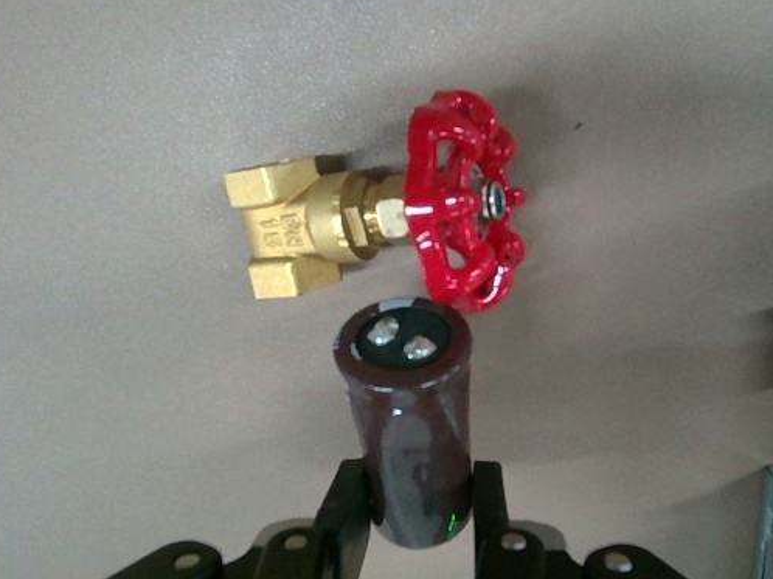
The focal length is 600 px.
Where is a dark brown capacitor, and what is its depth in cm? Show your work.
Location: (409, 422)
Opposite edges: (356, 423), (469, 423)
Size in the image = 469 − 356 = 113 px
Physical size ≈ 2.6 cm
Depth = focal length × physical size ÷ size in the image = 600 × 2.6 ÷ 113 = 13.8 cm
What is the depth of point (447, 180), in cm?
12.5
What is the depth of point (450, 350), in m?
0.128
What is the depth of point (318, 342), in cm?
18.5
